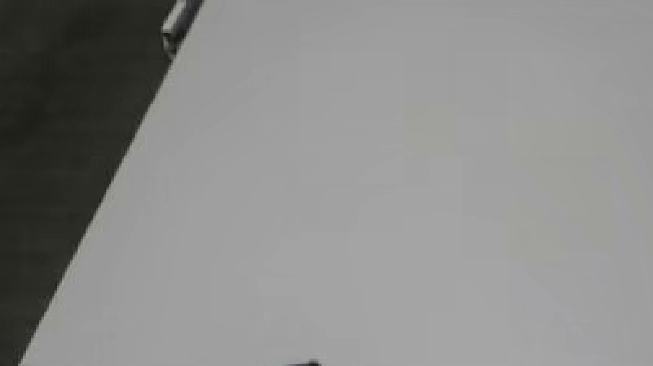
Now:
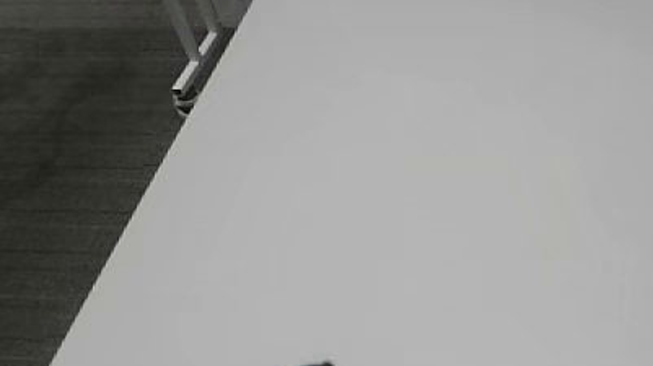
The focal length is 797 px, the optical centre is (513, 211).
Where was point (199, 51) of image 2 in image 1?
out of view
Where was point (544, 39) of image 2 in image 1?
out of view
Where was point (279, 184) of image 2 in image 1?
[263, 140]
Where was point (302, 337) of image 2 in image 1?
[290, 301]
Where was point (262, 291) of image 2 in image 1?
[249, 254]
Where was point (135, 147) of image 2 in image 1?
[126, 90]
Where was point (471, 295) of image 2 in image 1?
[463, 256]
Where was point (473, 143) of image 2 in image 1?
[464, 95]
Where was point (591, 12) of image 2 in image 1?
out of view
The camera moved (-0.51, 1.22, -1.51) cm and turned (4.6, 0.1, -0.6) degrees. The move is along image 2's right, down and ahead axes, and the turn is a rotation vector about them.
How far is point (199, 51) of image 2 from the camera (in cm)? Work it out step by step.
In image 1: out of view, so can't triangulate
Depth by eye ≈ 174.3 cm
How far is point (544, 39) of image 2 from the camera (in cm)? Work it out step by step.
In image 1: out of view, so can't triangulate
Depth by eye ≈ 61.2 cm
